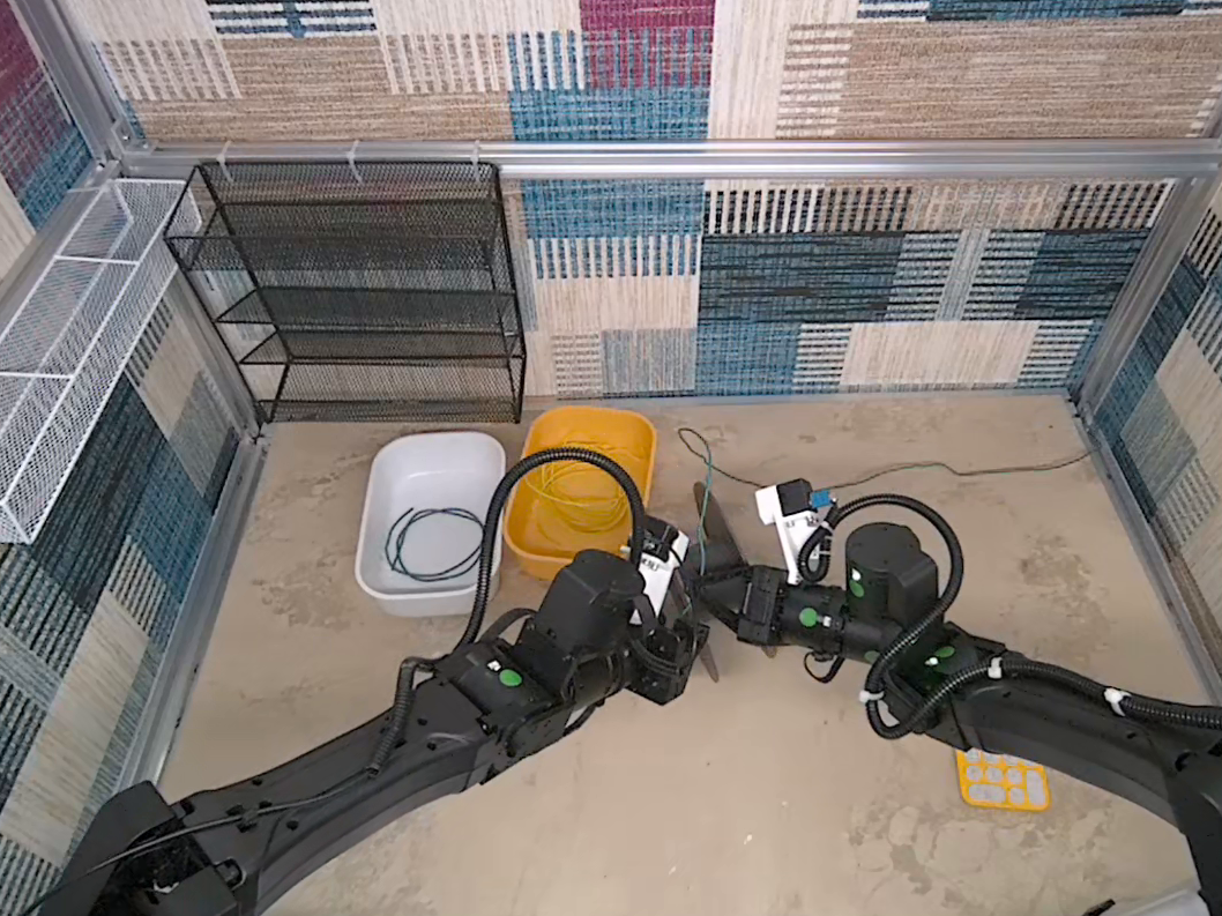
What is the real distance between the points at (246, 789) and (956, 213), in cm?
98.6
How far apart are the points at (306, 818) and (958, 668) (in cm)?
45.4
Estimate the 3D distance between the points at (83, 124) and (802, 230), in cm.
80.0
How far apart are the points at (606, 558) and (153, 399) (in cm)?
68.3
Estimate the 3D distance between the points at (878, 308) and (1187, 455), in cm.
41.9
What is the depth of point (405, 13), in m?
0.864
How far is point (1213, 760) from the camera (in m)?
0.467
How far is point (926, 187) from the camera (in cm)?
104.7
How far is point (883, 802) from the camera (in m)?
0.876
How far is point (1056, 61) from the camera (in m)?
0.925
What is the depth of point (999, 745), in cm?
61.9
